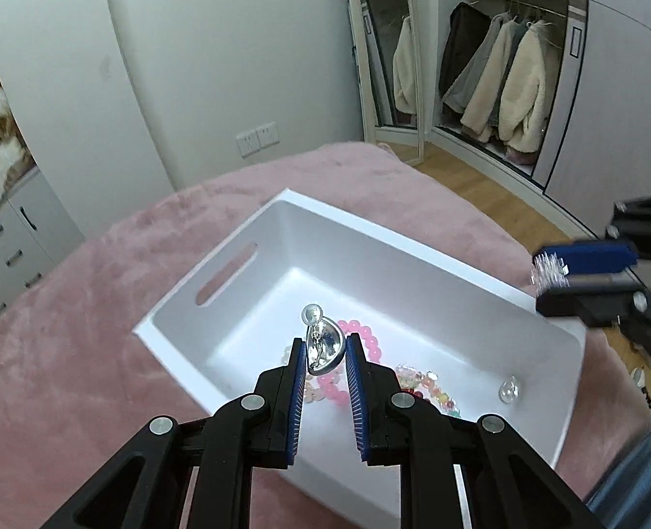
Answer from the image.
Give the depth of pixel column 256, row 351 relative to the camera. 274 millimetres.
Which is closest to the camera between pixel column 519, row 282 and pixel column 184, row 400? Pixel column 184, row 400.
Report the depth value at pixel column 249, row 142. 1089 millimetres.
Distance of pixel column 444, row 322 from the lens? 239 millimetres.
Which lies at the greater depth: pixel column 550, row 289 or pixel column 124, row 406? Pixel column 124, row 406.
